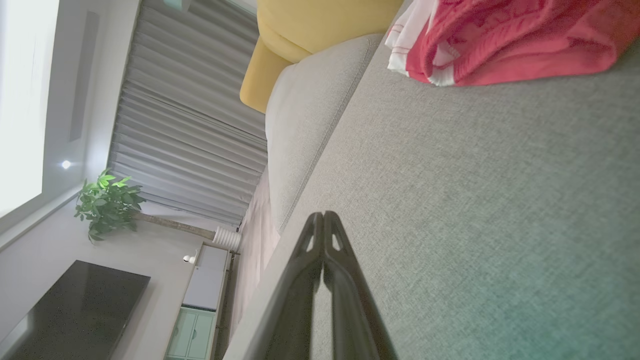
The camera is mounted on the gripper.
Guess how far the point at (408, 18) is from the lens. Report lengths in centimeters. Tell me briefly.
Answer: Somewhere near 19.8 cm.
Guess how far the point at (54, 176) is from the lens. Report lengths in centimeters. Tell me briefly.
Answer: Somewhere near 279.0 cm.
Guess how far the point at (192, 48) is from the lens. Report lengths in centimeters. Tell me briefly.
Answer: Somewhere near 298.9 cm.
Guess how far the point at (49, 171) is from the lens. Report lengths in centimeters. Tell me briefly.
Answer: Somewhere near 268.3 cm.
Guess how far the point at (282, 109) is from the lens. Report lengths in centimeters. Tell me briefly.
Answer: Somewhere near 104.7 cm.
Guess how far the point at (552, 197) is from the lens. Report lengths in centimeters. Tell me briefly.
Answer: Somewhere near 10.3 cm.
